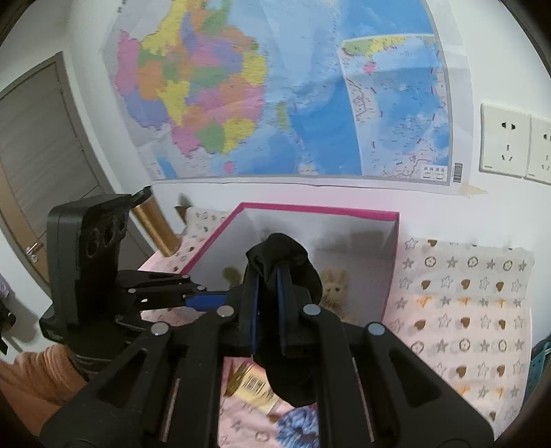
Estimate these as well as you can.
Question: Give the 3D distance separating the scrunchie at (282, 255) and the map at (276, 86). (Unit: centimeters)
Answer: 25.6 cm

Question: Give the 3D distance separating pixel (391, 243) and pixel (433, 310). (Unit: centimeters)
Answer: 12.8 cm

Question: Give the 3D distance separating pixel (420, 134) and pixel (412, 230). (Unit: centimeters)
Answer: 15.1 cm

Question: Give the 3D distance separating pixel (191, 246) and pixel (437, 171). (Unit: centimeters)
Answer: 57.7 cm

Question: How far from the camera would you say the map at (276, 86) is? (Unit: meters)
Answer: 0.263 m

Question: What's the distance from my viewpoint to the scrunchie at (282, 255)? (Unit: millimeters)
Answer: 112 mm

